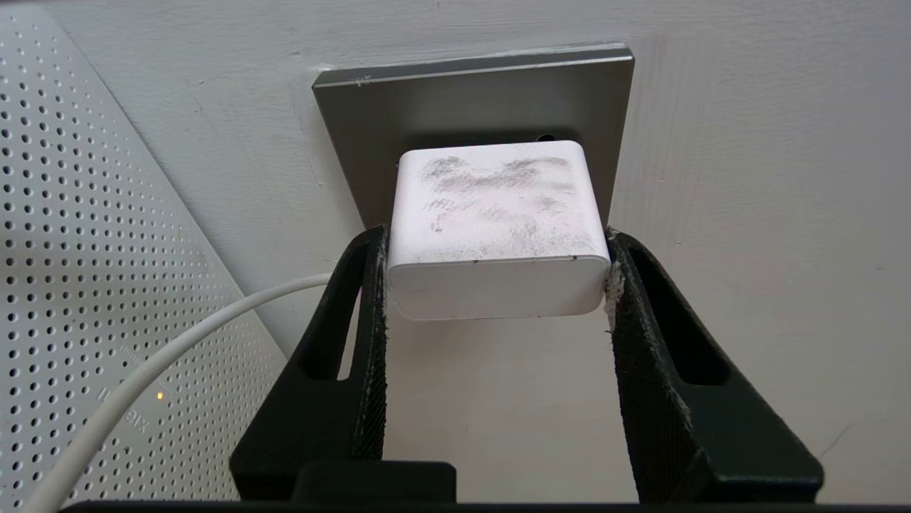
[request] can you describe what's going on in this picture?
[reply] a black gripper has its two fingers on either side of a white block with dark smudges, right in front of a grey metal plate on a pale wall. on the left there's a white panel full of small holes, with a white cable running in front of it.
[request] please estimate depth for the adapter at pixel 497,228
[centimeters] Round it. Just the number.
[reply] 12
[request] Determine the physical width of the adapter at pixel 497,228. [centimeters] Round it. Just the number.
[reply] 6
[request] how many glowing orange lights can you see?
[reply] there's just one glowing orange light.
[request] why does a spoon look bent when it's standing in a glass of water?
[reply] light changes direction as it passes between water and air, which is called refraction.
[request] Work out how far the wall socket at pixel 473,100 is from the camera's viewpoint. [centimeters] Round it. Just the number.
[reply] 13
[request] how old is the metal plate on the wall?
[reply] can't tell from a photo
